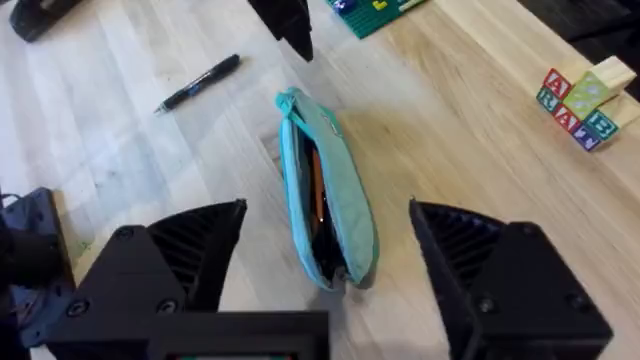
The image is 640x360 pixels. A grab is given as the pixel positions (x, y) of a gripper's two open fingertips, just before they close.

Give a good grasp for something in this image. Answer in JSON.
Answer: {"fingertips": [[277, 191], [354, 173]]}

